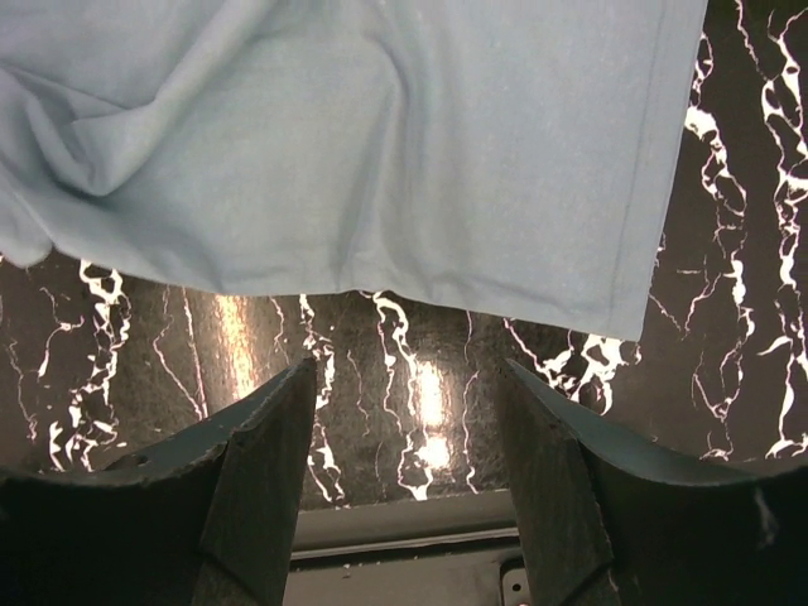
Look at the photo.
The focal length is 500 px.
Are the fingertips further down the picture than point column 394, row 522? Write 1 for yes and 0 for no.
0.
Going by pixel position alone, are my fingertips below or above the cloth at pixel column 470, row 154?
The fingertips appear below the cloth at pixel column 470, row 154 in the frame.
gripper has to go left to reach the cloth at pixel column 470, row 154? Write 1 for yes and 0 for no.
0
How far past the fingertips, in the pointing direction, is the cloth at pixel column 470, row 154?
Along the gripper's pointing direction, the cloth at pixel column 470, row 154 lies ahead of the fingertips by 18.7 cm.
